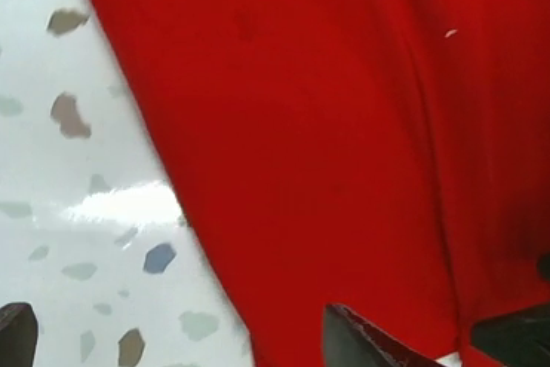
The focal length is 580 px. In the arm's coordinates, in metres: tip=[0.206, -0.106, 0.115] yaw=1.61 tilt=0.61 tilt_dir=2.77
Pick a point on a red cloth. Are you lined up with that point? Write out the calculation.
Red cloth: at (341, 36)
Spot straight below the gripper: (118, 209)
Error right in the image ≈ 0.096 m
Error up in the image ≈ 0.070 m
Image right, in the arm's axes = (cos(yaw), sin(yaw)) = (cos(1.61), sin(1.61)) = (-0.039, 0.999)
Image up, in the arm's axes = (-sin(yaw), cos(yaw)) = (-0.999, -0.039)
Move = error right × image right + error up × image up = 0.096 × (-0.039, 0.999) + 0.070 × (-0.999, -0.039) = (-0.074, 0.093) m
New position = tip + move = (0.206, -0.106) + (-0.074, 0.093) = (0.132, -0.013) m
Length of the move = √((-0.074)² + 0.093²) = 0.119 m
Lined up (within 0.02 m)? 0.119 ≥ 0.02, so no
